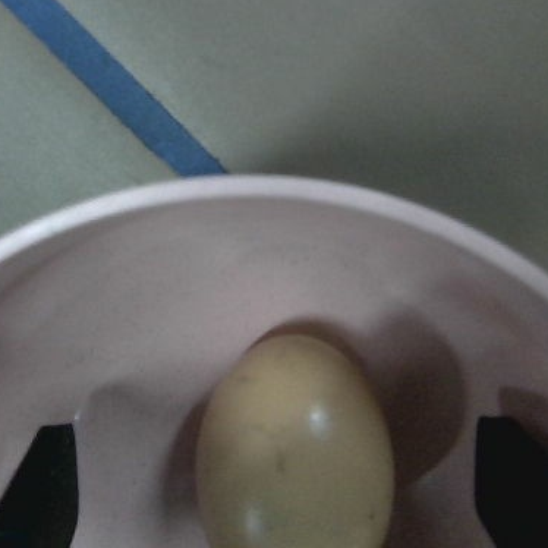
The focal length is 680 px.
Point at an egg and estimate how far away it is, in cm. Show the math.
Location: (295, 463)
Edge pixels: (198, 441), (389, 441)
Size in the image = 389 − 198 = 191 px
True size ≈ 4.0 cm
Distance = focal length × true size / size in the image = 680 × 4.0 / 191 = 14.2 cm
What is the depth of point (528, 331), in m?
0.125
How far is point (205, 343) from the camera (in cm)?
16.3
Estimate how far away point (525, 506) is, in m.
0.124
